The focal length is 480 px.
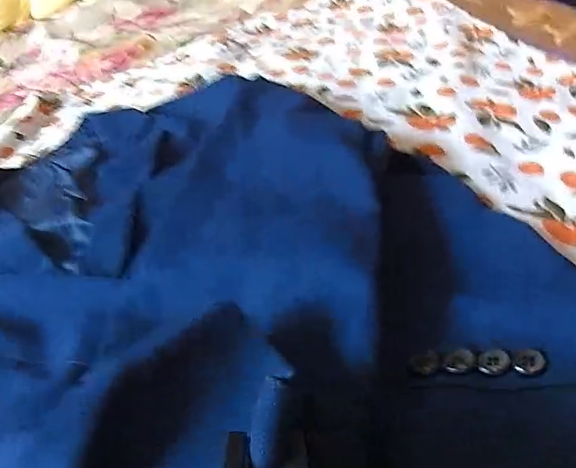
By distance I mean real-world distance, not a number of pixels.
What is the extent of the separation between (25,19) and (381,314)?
1542 mm

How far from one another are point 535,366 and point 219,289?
148 millimetres

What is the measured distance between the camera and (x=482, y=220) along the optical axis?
10.27 inches

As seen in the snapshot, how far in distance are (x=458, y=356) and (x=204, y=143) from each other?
259 mm

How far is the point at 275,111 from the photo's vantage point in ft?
1.269

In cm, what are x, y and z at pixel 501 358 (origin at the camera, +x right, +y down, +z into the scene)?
(8.8, 4.7, 17.9)

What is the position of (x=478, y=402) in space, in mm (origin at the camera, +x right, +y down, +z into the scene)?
(74, 62, 167)

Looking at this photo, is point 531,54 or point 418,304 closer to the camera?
point 418,304

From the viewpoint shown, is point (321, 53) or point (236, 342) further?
point (321, 53)

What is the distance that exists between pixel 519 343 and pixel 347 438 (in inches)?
3.47

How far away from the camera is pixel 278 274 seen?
0.727ft

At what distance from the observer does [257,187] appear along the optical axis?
31.5 centimetres

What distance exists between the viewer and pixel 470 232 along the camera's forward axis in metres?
0.255

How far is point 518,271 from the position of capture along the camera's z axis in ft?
0.733

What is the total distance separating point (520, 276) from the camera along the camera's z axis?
220 mm

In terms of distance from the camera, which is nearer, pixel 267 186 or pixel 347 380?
pixel 347 380

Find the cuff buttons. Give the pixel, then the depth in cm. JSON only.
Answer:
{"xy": [481, 363], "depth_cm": 18.0}

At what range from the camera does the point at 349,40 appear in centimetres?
59.1
